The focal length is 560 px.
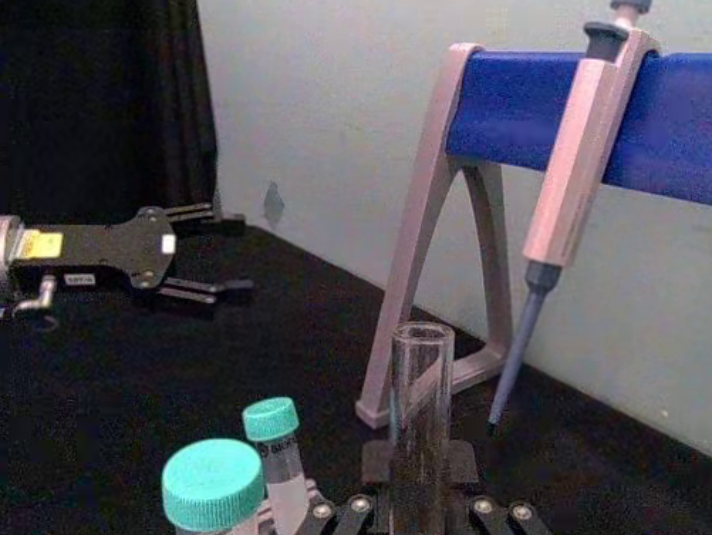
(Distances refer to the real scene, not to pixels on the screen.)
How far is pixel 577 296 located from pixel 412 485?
0.365 metres

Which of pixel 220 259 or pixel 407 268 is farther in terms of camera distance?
pixel 220 259

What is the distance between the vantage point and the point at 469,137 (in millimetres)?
365

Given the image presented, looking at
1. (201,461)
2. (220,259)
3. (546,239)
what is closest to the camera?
(201,461)

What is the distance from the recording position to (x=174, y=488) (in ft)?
0.623

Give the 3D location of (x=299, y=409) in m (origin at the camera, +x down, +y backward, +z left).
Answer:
(0.115, -0.457, 0.046)

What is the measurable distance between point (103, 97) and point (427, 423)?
0.979 m

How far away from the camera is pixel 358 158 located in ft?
2.233

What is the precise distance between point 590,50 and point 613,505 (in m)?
0.274

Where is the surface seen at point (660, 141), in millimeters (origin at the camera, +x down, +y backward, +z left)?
(-61, -264, -148)

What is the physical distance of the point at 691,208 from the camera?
0.371m

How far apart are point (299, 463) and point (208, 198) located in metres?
0.881

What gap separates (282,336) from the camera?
0.578 m

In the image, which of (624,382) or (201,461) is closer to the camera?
(201,461)

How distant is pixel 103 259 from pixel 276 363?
0.640ft

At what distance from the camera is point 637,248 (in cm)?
40.8

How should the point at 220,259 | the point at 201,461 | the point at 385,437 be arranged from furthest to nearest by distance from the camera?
the point at 220,259 > the point at 385,437 > the point at 201,461

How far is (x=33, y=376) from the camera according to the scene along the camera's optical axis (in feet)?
1.686

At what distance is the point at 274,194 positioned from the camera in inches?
34.61

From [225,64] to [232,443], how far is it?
0.825 m

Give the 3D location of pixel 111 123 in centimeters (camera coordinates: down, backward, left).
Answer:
(-24.3, -97.2, 41.0)

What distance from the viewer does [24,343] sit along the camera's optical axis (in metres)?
0.575

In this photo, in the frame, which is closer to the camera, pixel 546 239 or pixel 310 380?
pixel 546 239
